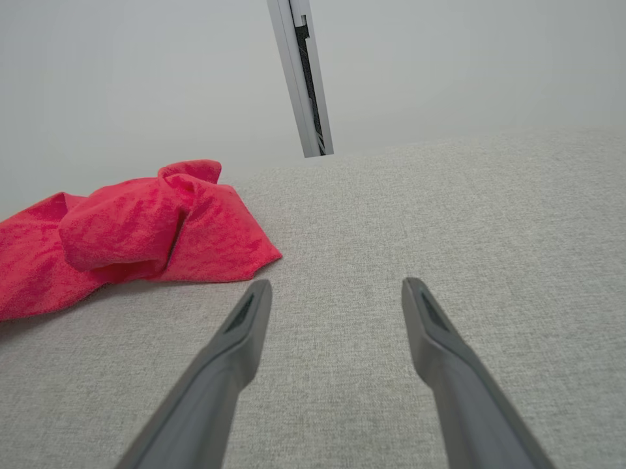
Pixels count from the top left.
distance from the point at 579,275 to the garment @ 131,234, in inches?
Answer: 10.5 inches
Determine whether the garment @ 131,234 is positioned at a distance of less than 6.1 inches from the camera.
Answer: nope
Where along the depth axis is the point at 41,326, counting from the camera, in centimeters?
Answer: 22.3 centimeters
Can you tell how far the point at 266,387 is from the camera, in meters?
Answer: 0.155 meters
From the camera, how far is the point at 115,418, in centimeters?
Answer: 15.9 centimeters
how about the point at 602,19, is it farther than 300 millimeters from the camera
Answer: yep
